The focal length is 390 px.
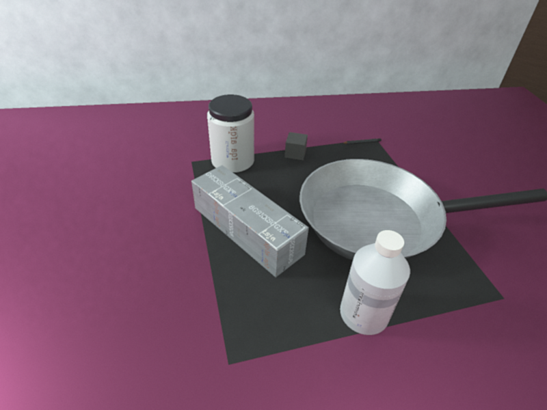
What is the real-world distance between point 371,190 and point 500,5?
28.01 inches

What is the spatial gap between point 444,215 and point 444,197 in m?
0.114

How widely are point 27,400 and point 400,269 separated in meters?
0.455

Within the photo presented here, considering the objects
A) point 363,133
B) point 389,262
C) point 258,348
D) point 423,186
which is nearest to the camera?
point 389,262

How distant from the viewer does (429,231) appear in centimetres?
63.6

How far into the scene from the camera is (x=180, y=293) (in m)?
0.558

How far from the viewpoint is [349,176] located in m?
0.738

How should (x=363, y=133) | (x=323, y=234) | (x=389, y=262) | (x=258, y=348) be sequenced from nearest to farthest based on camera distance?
(x=389, y=262) → (x=258, y=348) → (x=323, y=234) → (x=363, y=133)

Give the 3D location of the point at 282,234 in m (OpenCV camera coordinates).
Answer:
(0.012, 0.042, 0.562)

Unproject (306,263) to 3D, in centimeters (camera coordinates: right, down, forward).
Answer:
(5.2, 9.1, 60.6)

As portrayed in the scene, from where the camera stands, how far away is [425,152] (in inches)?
32.97

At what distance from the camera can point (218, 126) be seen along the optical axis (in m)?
0.691

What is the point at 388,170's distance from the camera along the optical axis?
2.387 feet

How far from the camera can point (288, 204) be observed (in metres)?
0.702

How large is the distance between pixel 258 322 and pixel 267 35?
74.9cm

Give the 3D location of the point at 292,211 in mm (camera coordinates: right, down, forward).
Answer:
(35, 12, 690)

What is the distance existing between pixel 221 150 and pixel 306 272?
0.285m

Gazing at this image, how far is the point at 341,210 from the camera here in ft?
2.266

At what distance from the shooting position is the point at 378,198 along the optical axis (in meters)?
0.717

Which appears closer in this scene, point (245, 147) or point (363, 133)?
point (245, 147)

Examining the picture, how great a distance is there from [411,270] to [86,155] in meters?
0.656

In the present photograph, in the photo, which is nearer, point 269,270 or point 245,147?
point 269,270
